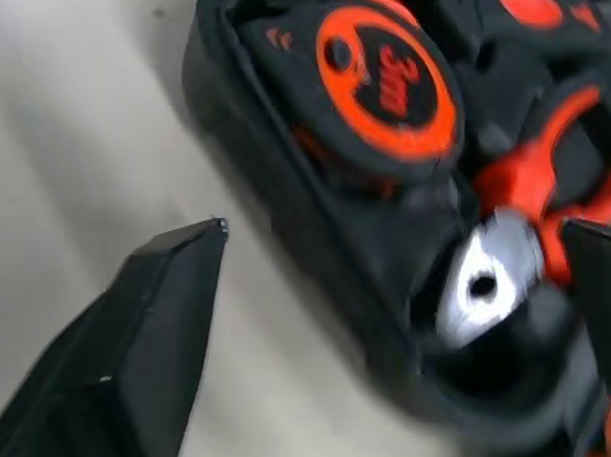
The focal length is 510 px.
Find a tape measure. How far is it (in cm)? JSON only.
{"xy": [363, 83], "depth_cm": 13.4}
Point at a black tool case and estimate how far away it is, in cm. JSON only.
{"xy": [525, 386], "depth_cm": 13.5}
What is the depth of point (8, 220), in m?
0.103
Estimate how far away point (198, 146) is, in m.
0.126
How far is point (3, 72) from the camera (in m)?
0.110
